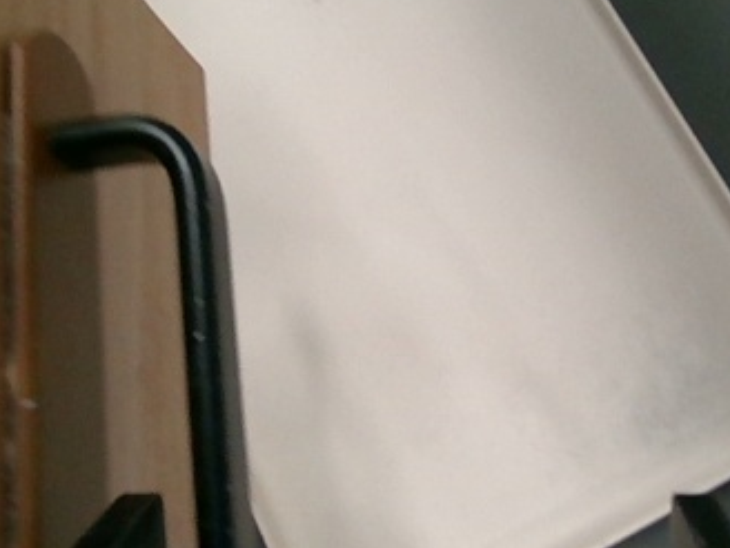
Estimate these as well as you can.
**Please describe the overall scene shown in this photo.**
A black bar-shaped handle is attached to a light brown, wood-like surface on the left. A large, pale, mostly plain surface with a raised edge fills much of the rest of the view, with dark areas beyond it. Dark gripper tips are visible at the lower left and lower right edges.

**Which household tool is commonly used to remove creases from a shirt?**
A clothes iron.

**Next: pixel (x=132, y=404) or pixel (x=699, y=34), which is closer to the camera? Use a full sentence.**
In this photo, of pixel (x=132, y=404) and pixel (x=699, y=34), the one closer to the camera is pixel (x=132, y=404).

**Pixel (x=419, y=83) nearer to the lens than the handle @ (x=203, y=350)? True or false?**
false

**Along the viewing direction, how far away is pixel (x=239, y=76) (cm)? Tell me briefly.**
The range from the camera to pixel (x=239, y=76) is 47 cm.

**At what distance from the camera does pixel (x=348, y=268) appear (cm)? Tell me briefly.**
Along the camera's viewing axis, pixel (x=348, y=268) is 44 cm out.

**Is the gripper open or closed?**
The gripper is open.

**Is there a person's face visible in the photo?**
No, there is not.

